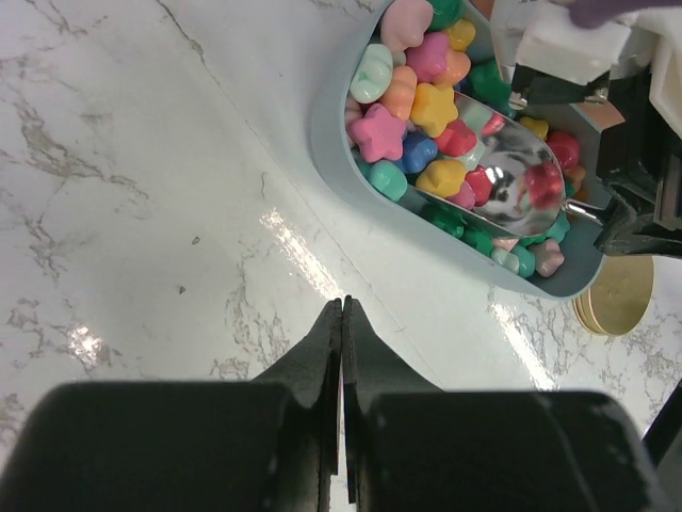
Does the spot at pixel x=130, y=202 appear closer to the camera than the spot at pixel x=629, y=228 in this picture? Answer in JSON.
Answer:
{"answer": true}
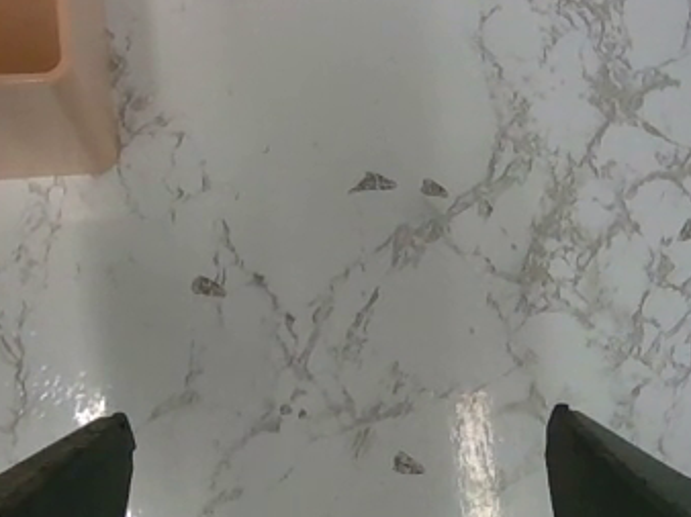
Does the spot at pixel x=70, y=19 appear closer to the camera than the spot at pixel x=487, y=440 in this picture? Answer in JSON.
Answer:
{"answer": true}
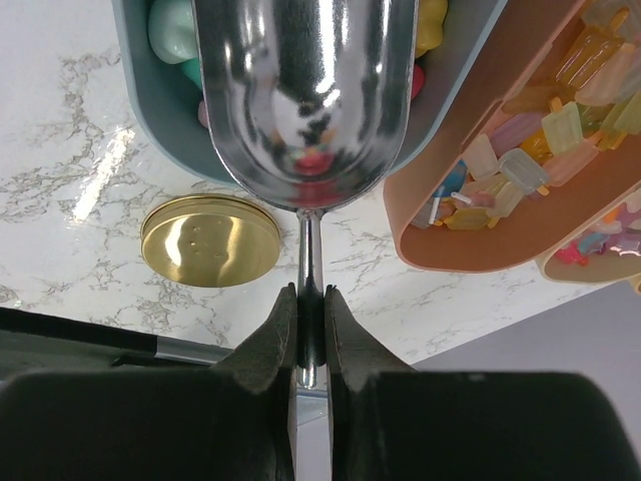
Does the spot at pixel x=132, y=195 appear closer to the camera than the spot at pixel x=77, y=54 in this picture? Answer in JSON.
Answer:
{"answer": false}
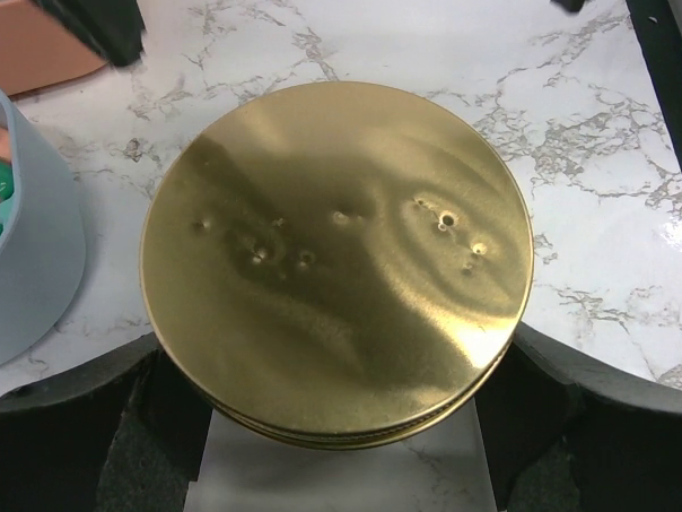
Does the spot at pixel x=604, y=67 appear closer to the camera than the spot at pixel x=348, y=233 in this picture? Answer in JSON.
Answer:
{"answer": false}
